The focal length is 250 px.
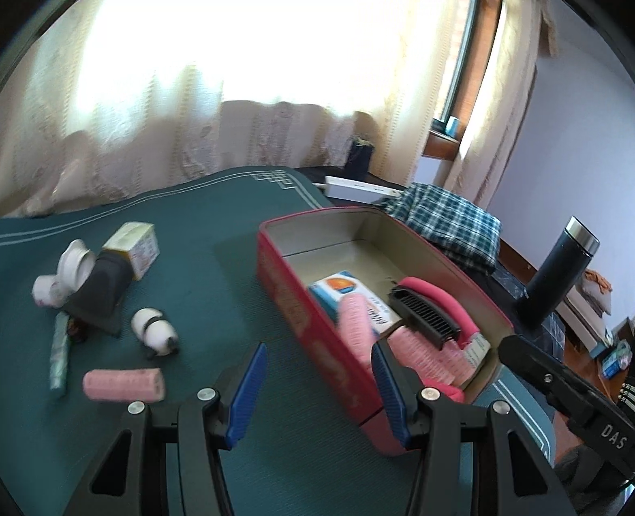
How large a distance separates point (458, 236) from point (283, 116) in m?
0.412

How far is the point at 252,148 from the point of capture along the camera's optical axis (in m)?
0.476

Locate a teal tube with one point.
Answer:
(58, 357)

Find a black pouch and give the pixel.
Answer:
(98,292)

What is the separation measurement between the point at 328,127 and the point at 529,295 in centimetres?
54.3

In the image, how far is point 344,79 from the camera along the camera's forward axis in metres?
0.473

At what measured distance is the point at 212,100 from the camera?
33.2cm

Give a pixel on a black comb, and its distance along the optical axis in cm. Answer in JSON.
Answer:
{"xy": [424, 316], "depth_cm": 21.2}

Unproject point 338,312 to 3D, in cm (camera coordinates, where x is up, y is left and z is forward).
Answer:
(-4.5, -1.8, 20.4)

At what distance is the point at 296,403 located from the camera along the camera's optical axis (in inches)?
6.70

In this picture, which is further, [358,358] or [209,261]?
[209,261]

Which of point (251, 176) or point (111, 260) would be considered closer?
point (111, 260)

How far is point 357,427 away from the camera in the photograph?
160 millimetres

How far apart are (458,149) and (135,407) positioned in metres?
1.340

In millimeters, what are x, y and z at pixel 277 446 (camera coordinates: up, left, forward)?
(-134, 29, 140)

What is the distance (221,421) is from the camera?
2.43 inches

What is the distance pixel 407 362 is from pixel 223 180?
0.421m

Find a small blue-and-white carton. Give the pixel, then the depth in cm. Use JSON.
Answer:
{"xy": [335, 288], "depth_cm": 24.9}

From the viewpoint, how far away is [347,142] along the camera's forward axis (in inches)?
23.85

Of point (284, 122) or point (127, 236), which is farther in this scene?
point (284, 122)

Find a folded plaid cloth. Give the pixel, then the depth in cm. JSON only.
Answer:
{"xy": [449, 227], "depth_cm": 36.7}

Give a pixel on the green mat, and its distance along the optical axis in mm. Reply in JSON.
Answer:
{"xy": [218, 223], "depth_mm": 336}

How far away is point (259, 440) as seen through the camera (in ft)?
0.461
